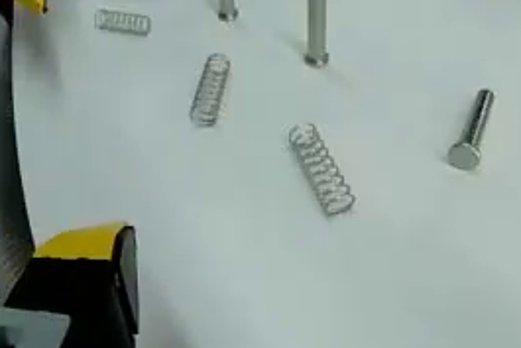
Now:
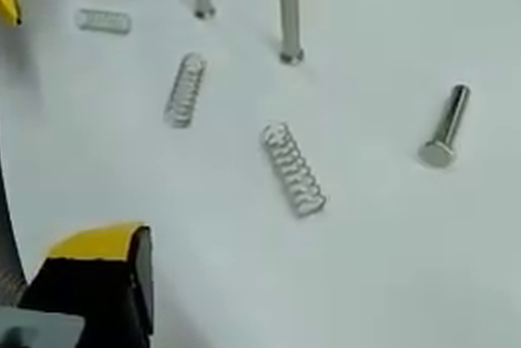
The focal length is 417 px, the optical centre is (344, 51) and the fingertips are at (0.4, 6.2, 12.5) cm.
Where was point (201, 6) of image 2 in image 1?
[225, 8]
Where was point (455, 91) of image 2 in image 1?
[479, 95]
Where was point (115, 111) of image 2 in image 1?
[136, 109]
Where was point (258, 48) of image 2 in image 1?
[283, 50]
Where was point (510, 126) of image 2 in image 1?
out of view
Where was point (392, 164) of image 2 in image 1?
[419, 166]
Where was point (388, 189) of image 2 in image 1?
[414, 191]
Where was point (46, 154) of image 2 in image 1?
[65, 150]
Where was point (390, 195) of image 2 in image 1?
[416, 197]
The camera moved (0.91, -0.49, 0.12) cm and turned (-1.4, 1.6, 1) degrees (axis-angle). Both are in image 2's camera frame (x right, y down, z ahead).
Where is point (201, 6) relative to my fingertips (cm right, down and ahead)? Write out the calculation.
Same point in image 1: (225, 8)
Lens distortion: too large to triangulate
Depth ≈ 31.2 cm
Right of the camera ≈ -11.2 cm
Down from the camera ≈ -3.5 cm
Offset = (right, down, depth) − fingertips = (-11.2, -3.5, 31.2) − (0.4, 6.2, 12.5) = (-11.6, -9.7, 18.7) cm
Is that point where the fingertips would close? no
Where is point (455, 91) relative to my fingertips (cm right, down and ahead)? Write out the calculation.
Same point in image 1: (479, 95)
Lens distortion: too large to triangulate
Depth ≈ 24.7 cm
Right of the camera ≈ 6.7 cm
Down from the camera ≈ 2.5 cm
Offset = (right, down, depth) − fingertips = (6.7, 2.5, 24.7) − (0.4, 6.2, 12.5) = (6.3, -3.7, 12.2) cm
Is that point where the fingertips would close? no
